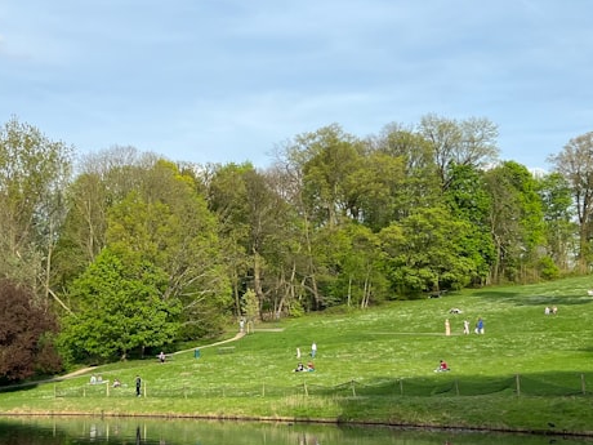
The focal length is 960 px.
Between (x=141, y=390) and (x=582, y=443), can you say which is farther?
(x=141, y=390)

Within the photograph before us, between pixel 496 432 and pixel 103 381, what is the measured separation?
130 feet

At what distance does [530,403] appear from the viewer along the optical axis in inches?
1827

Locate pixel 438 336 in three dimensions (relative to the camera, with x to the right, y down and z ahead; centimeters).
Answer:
(1140, 919, 7837)

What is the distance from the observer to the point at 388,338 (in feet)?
262

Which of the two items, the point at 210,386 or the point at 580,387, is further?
the point at 210,386

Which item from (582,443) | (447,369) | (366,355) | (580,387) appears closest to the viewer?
(582,443)

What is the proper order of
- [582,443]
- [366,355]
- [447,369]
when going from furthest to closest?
[366,355] → [447,369] → [582,443]

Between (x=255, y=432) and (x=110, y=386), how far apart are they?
26.2 meters

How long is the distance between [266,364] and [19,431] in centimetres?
2235

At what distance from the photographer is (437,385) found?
179 ft

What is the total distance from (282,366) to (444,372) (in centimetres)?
1589

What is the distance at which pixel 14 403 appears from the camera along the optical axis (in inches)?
2814

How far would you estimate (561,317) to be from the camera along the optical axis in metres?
78.9

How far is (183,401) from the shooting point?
61.9 meters

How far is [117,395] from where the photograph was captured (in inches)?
2698

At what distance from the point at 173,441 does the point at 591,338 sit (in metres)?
34.8

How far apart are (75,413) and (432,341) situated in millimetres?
27770

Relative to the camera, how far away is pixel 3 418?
68035 mm

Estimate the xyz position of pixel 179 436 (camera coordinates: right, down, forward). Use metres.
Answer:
(-5.95, 10.87, 48.34)

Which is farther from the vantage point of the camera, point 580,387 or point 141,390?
point 141,390

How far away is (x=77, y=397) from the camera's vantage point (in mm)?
69265

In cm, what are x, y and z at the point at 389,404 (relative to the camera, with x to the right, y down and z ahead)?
(490, 967, 5138)
